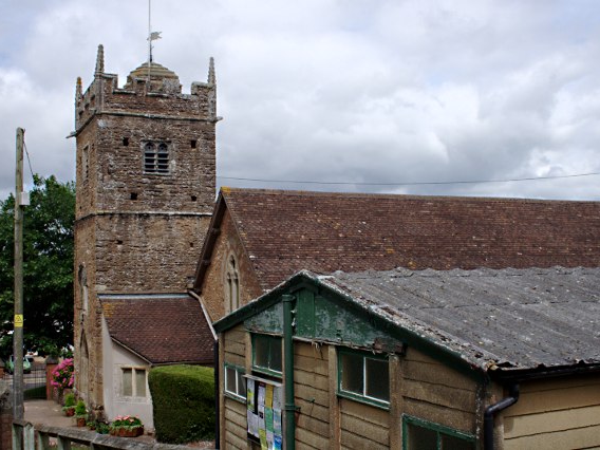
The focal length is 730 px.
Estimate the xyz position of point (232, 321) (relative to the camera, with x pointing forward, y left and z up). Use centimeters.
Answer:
(1293, 119, -171)

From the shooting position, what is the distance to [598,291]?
10841 millimetres

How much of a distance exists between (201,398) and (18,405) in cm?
572

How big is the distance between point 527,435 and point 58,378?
3055 centimetres

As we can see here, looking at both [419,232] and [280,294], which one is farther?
[419,232]

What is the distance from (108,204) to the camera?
2765 cm

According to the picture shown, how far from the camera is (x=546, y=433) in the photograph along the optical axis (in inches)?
287

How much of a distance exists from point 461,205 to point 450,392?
19401 millimetres

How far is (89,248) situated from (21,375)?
11.9 m

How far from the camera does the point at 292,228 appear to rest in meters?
22.0

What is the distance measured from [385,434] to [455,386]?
1616 mm

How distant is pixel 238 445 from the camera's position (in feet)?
42.4

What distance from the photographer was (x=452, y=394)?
7446 mm

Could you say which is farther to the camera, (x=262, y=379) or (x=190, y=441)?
(x=190, y=441)

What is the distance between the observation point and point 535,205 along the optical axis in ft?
90.5

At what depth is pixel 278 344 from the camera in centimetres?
1130

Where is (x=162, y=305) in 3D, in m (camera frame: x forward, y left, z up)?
(27.14, 5.13, -3.01)

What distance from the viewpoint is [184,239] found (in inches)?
1120

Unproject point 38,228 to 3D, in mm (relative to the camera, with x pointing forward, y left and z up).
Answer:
(41051, 14732, -209)

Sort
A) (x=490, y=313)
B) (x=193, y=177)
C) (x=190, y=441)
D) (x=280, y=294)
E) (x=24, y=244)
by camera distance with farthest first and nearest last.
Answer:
(x=24, y=244)
(x=193, y=177)
(x=190, y=441)
(x=280, y=294)
(x=490, y=313)

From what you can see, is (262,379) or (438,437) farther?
(262,379)

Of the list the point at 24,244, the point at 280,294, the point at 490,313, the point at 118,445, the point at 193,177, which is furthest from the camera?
the point at 24,244

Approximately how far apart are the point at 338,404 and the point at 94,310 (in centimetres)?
2020
